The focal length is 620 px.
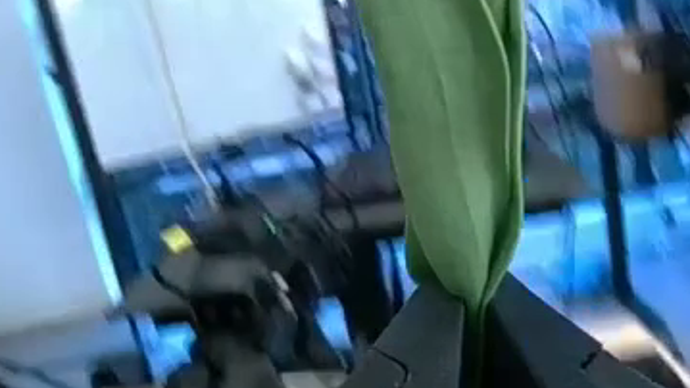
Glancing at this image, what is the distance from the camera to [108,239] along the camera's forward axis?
3.251m

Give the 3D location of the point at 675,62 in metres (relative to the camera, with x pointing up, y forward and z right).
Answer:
(0.469, 2.100, 1.175)

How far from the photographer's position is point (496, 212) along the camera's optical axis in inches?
3.70

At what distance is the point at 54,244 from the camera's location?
10.921 feet

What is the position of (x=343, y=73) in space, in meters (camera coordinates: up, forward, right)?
(0.588, 3.085, 0.000)

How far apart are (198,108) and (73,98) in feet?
1.821

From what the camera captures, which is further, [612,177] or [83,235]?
[83,235]

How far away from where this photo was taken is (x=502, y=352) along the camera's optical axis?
81 mm

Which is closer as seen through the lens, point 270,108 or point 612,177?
point 612,177

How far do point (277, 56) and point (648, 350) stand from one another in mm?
2603

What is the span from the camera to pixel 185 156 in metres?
3.121

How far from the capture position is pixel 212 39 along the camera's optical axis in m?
3.006

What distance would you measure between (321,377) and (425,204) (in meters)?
0.365

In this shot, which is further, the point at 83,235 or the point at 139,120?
the point at 83,235

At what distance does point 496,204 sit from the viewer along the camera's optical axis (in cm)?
9.4

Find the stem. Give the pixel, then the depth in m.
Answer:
(458,271), 0.096 m

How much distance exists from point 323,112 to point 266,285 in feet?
8.906

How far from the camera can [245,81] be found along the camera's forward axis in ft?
10.033
